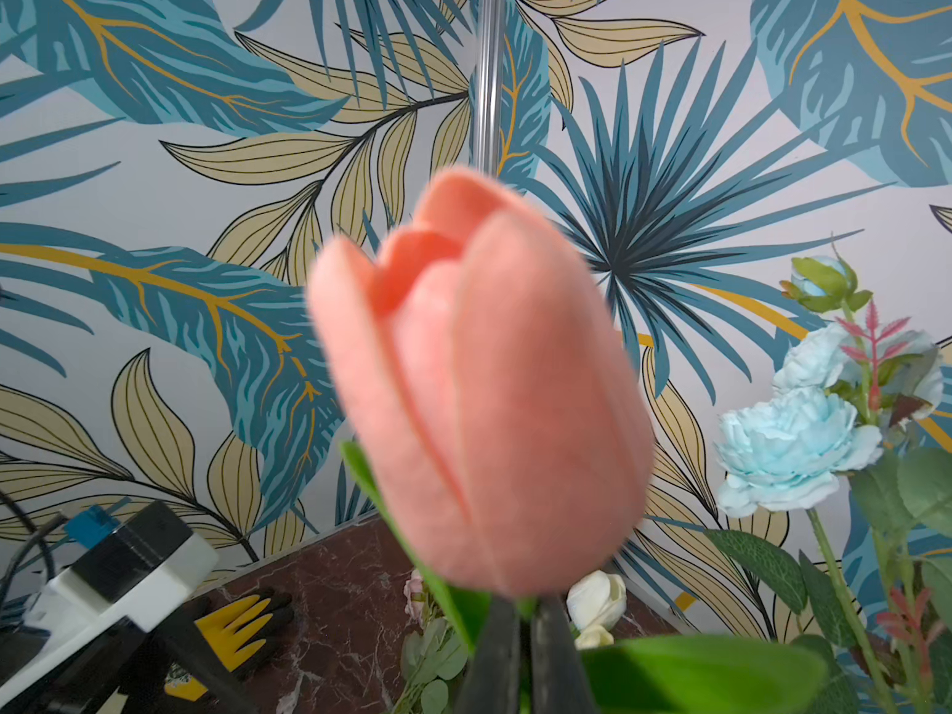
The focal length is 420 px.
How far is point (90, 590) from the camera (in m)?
0.191
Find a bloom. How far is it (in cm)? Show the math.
Location: (792, 438)
Edges: (789, 391), (804, 507)
Size in the image = √((804 − 789)² + (507 − 391)²) = 117 px
True size ≈ 5.0 cm
Depth = focal length × true size ÷ size in the image = 420 × 5.0 ÷ 117 = 17.9 cm
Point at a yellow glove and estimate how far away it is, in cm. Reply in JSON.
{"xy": [230, 628], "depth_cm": 54.0}
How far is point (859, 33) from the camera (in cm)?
41.1
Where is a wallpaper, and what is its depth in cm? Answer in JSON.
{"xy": [169, 138], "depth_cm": 49.3}
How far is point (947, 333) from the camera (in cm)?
40.1
